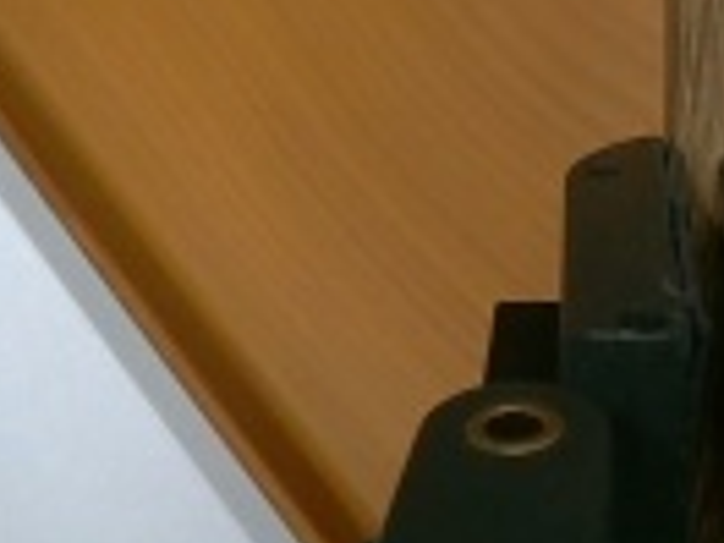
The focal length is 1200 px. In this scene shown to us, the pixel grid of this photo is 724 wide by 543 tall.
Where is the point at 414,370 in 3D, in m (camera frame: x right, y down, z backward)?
(0.008, 0.015, -0.181)

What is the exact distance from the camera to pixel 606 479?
67mm

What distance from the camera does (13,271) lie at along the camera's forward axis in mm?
202

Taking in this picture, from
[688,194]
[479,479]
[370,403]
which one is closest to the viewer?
[479,479]

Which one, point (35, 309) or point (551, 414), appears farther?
point (35, 309)

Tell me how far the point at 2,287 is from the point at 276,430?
0.169 ft

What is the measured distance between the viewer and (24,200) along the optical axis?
205 millimetres

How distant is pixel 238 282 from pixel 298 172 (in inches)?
0.77

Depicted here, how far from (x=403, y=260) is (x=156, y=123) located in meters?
0.047

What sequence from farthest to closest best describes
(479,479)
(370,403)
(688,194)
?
(370,403), (688,194), (479,479)

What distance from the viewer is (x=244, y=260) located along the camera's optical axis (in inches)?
7.54

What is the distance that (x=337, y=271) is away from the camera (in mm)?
188

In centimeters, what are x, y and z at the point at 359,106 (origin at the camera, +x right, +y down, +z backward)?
(0.0, -2.6, -19.4)

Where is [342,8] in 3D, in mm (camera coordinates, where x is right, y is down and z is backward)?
(-3, -44, -200)

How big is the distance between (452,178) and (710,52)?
0.280 ft

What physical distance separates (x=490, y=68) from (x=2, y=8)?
0.083 m

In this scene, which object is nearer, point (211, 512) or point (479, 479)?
point (479, 479)

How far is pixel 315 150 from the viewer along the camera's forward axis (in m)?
0.194

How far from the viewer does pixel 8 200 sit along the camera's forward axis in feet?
0.673

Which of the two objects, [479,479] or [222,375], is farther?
[222,375]

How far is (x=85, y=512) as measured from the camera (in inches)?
7.45

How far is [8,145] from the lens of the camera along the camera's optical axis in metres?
0.190

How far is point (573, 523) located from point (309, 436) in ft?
0.393
